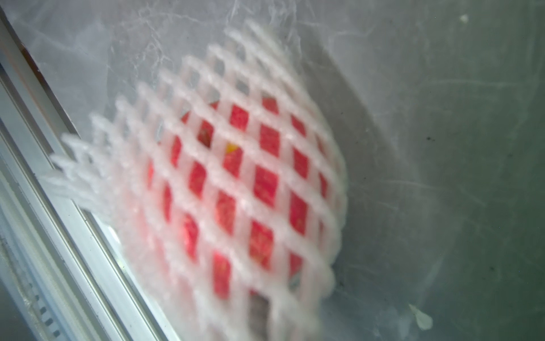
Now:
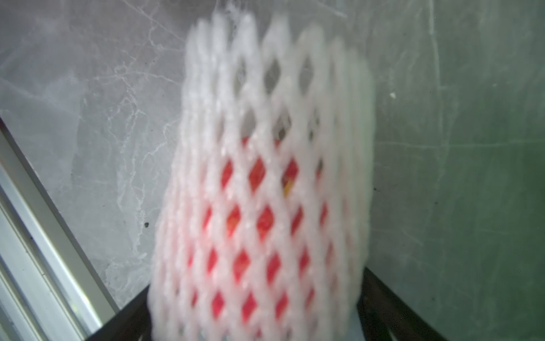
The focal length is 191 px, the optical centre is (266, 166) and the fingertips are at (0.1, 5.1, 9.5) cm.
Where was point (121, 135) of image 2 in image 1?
[147, 83]
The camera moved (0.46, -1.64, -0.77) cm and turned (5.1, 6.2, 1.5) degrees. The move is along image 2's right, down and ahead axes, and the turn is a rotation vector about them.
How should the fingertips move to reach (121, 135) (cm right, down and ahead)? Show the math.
Same point in image 1: (147, 83)
Lens distortion: small, but non-square pixels can throw off triangulation
Estimated depth ≈ 11.8 cm
Right of the camera = (x - centre x) × depth / focal length = (121 - 266) × 11.8 / 191 = -9.0 cm
Down from the camera = (y - centre y) × depth / focal length = (135 - 166) × 11.8 / 191 = -1.9 cm
From the fingertips = (right, down, depth) - fingertips = (-9.0, -1.9, 11.8) - (0.1, 5.1, 9.5) = (-9.1, -7.0, 2.3) cm
Is that point where the fingertips would close? no
